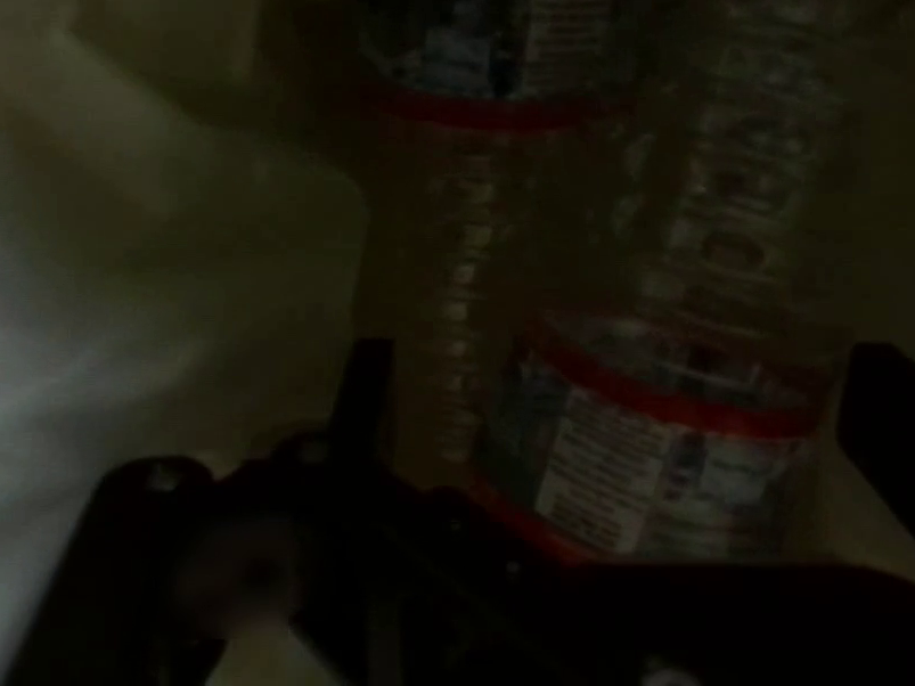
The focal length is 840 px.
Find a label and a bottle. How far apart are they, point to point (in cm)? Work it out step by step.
Label: at (493, 6), depth ≈ 14.1 cm
Bottle: at (671, 374), depth ≈ 14.8 cm
Gap in the image plane ≈ 7.1 cm
Depth gap = 14.8 - 14.1 = 0.7 cm
Total distance = √(gap in the image plane² + depth gap²) = √(7.1² + 0.7²) = 7.1 cm
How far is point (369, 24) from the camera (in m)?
0.147
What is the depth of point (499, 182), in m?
0.155
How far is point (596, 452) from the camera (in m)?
0.151
